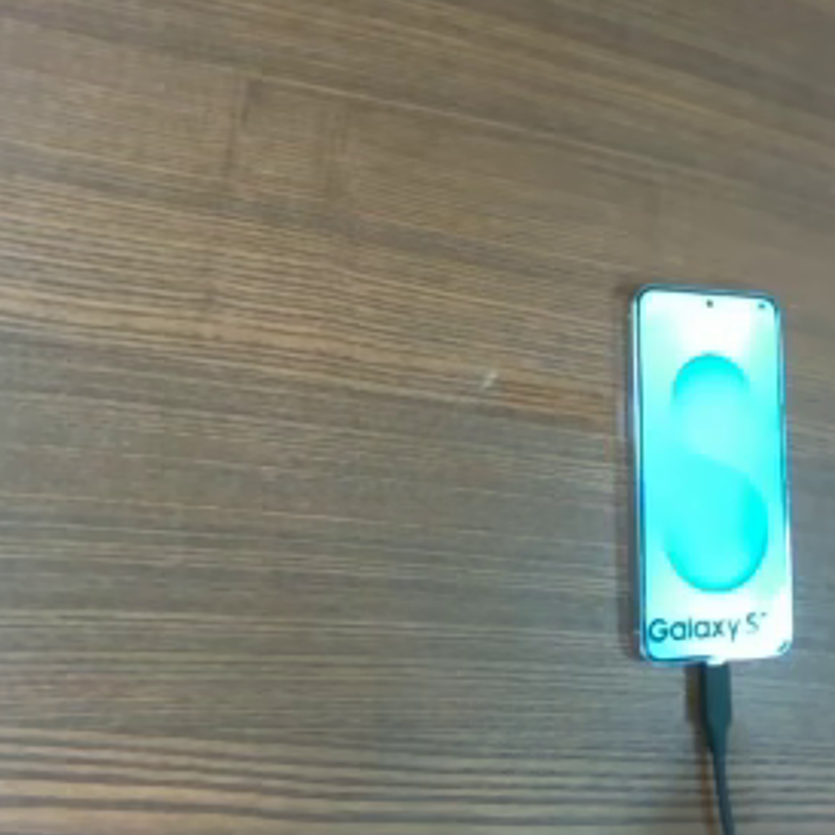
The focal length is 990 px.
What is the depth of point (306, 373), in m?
0.343
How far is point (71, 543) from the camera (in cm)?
30.8
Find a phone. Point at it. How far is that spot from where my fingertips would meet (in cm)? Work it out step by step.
Where the fingertips would meet: at (449, 720), depth ≈ 9.5 cm
Phone: at (711, 461), depth ≈ 39.2 cm
Forward = object depth − fingertip depth = 39.2 − 9.5 = 29.7 cm
Right of the fingertips ≈ 10.1 cm
Down from the fingertips ≈ 0.2 cm
Total distance = √(forward² + right² + down²) = √(29.7² + 10.1² + 0.2²) = 31.4 cm
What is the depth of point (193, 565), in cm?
32.1
